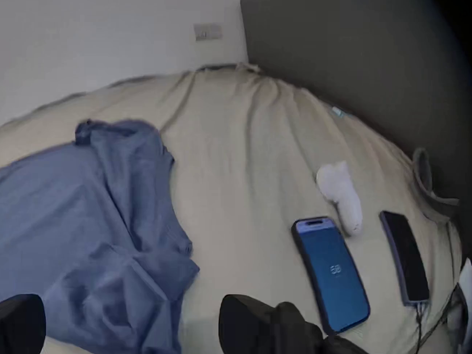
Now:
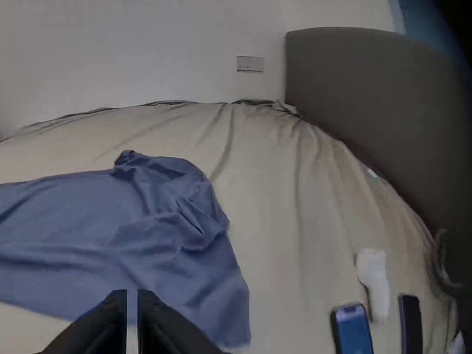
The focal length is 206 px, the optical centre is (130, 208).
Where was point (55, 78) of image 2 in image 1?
[23, 74]
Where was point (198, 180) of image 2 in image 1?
[149, 133]
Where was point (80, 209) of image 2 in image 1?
[45, 176]
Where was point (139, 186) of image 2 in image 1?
[95, 147]
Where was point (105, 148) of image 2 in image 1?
[71, 126]
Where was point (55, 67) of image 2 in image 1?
[22, 64]
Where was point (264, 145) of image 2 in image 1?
[220, 98]
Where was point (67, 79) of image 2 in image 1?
[34, 73]
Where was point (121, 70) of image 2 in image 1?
[84, 55]
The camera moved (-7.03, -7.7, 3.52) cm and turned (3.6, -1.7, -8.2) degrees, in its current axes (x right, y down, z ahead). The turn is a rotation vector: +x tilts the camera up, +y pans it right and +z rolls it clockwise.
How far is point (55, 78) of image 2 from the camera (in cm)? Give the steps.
Match in image 1: (23, 74)
Lens distortion: too large to triangulate
Estimated depth ~ 117.8 cm
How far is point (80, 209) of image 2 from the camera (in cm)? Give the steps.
Match in image 1: (45, 176)
Lens distortion: too large to triangulate
Estimated depth ~ 44.1 cm
